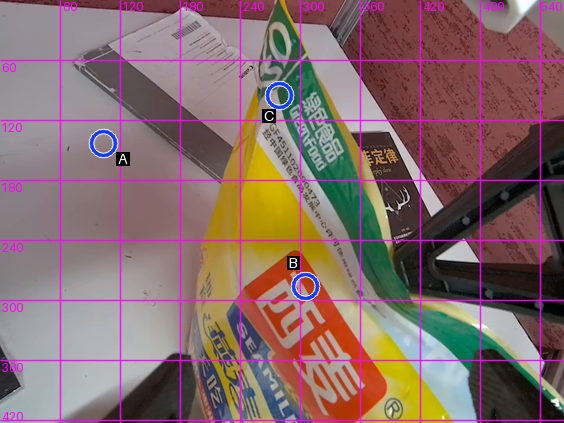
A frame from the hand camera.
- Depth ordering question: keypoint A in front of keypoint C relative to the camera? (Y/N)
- N
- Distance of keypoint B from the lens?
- 14.2 cm
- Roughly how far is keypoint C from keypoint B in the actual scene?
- 7.8 cm
